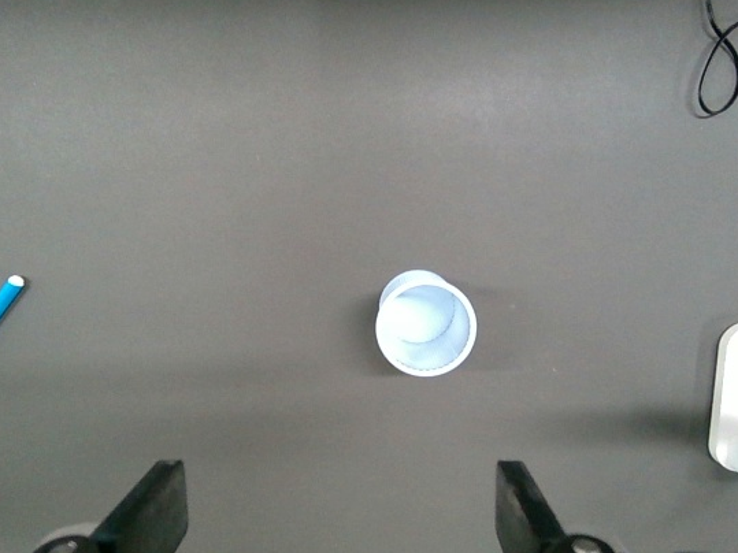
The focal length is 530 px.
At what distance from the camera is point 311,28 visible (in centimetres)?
53.4

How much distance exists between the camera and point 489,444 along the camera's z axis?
0.597m

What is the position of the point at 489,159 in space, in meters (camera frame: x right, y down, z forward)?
(0.124, -0.120, 0.551)

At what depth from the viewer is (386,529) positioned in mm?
615

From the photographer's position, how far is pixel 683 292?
569mm

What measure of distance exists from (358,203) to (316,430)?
0.851 feet

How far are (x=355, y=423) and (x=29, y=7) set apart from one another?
21.60 inches

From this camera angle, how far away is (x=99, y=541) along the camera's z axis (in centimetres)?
11.2

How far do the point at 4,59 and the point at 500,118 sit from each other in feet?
1.674

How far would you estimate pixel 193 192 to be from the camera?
1.836 ft

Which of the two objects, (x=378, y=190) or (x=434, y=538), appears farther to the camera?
(x=434, y=538)

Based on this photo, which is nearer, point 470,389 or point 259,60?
point 259,60

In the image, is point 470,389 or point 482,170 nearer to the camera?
point 482,170

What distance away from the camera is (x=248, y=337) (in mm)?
582

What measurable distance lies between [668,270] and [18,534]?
31.98 inches

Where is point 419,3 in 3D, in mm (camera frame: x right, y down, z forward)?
(50, -269, 529)

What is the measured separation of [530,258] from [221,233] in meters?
0.331

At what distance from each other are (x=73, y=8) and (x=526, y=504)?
0.620 meters

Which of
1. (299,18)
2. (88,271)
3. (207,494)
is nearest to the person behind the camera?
(299,18)

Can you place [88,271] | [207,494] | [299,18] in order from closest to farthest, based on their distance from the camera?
[299,18]
[88,271]
[207,494]

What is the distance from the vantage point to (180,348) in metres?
0.585

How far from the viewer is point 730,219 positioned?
0.557 metres

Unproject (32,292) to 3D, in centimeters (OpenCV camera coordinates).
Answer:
(-37.2, 1.8, 57.8)
